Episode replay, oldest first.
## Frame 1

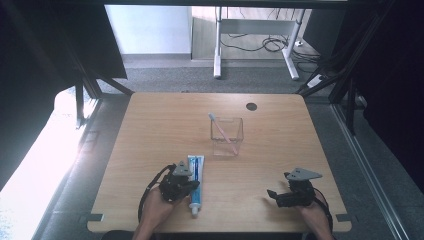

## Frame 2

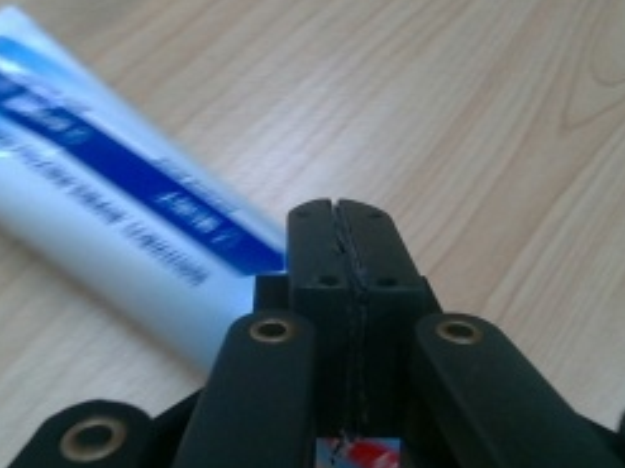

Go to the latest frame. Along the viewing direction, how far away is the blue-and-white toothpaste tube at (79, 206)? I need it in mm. about 123 mm
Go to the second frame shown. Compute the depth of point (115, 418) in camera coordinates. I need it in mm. about 62 mm
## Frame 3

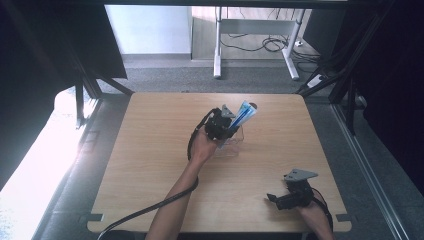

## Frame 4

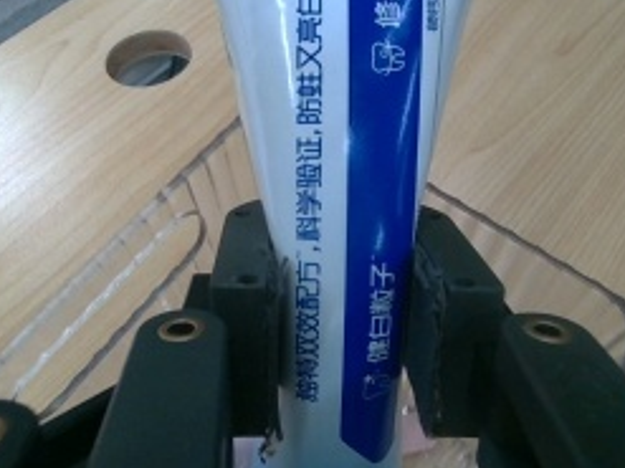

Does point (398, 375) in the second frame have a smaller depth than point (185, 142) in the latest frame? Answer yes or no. yes
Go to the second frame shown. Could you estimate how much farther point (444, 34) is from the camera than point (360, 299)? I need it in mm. about 117 mm
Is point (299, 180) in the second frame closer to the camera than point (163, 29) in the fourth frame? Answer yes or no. yes
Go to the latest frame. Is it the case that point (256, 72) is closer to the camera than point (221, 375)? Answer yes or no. no
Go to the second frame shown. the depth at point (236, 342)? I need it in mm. about 73 mm
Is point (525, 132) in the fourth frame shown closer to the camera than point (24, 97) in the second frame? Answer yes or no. no
